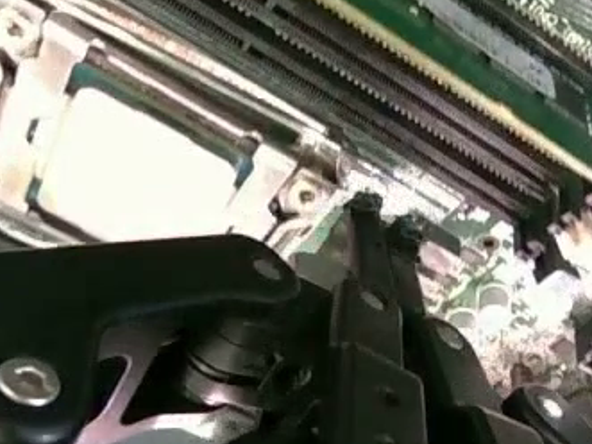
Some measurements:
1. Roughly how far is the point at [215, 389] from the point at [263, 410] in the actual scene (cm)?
0.8 centimeters
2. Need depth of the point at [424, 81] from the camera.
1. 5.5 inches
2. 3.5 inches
1
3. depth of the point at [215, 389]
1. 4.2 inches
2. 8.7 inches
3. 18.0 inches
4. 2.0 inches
1
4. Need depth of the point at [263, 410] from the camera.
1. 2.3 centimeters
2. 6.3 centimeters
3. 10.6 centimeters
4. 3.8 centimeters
3
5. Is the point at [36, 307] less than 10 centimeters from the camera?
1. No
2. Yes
2
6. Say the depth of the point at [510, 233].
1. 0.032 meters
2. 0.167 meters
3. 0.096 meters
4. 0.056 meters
2
